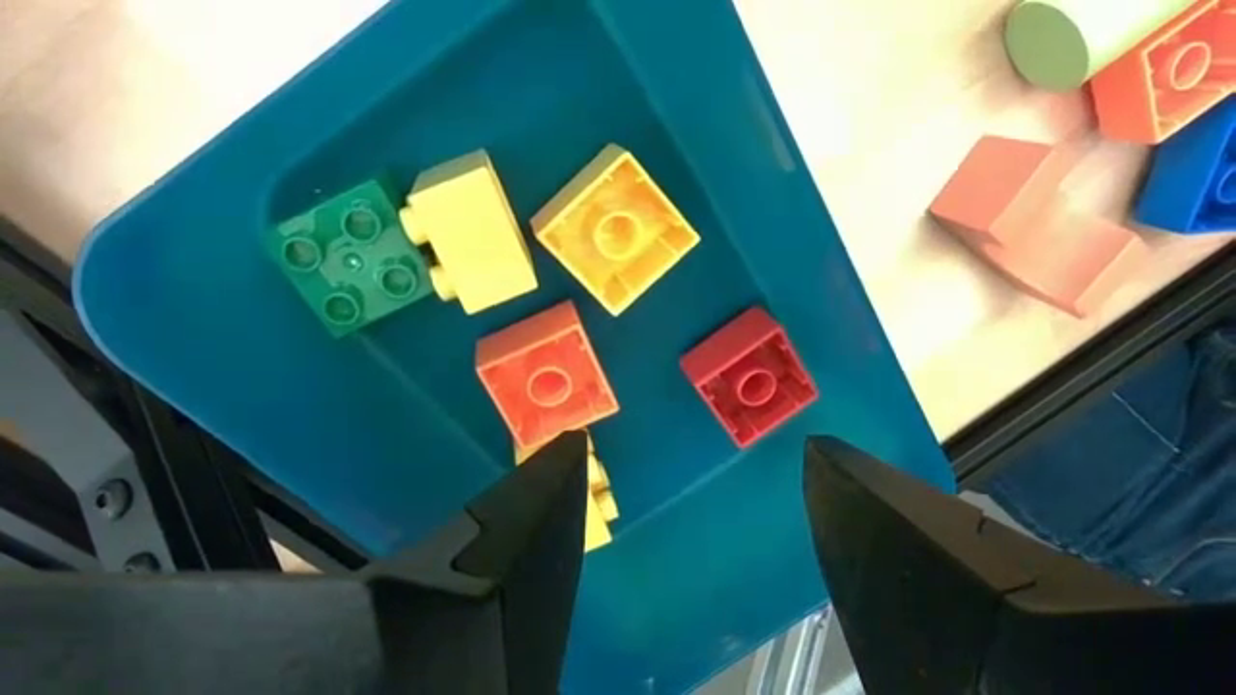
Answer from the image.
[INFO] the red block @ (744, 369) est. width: 31 mm
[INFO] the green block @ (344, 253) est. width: 30 mm
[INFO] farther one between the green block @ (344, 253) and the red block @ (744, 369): the red block
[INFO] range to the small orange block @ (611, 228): 164 mm
